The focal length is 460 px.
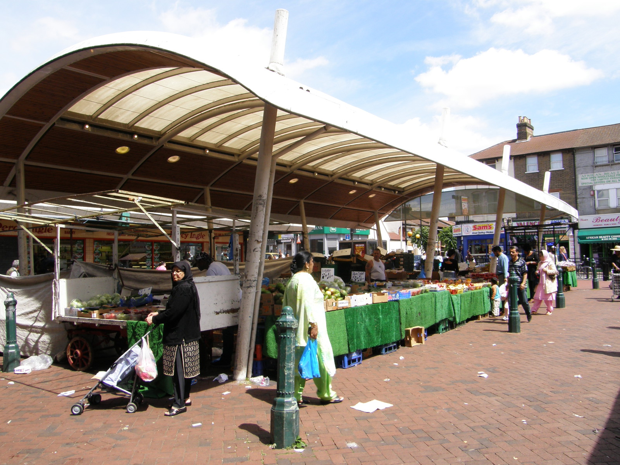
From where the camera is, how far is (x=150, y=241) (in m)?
18.2

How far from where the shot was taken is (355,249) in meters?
21.8

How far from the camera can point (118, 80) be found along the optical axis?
307 inches

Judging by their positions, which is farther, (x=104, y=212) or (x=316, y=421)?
(x=104, y=212)

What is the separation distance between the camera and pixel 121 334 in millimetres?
6668

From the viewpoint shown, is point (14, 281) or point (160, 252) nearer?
point (14, 281)

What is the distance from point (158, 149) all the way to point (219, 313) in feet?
18.5

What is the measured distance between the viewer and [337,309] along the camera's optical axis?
23.4 ft

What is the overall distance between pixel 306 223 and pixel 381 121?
31.5 ft

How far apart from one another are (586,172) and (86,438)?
41492 mm

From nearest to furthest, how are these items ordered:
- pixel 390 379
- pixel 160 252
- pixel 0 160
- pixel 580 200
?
pixel 390 379 < pixel 0 160 < pixel 160 252 < pixel 580 200

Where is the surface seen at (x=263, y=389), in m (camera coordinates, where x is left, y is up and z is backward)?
(0.64, -2.14, -6.21)

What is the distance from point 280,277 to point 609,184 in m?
34.8

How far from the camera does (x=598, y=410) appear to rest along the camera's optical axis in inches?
205

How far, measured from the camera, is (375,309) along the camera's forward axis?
25.8ft

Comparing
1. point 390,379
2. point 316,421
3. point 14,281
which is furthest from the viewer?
point 14,281

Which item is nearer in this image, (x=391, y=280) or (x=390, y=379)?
(x=390, y=379)

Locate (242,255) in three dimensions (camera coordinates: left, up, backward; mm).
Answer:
(2846, -970, -19172)

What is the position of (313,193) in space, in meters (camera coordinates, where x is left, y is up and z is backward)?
(-0.13, 1.44, -16.62)

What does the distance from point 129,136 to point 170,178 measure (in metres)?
2.48

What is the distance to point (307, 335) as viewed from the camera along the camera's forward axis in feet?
17.4

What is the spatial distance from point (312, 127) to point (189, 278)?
6.01 m

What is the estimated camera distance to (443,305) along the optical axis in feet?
33.1
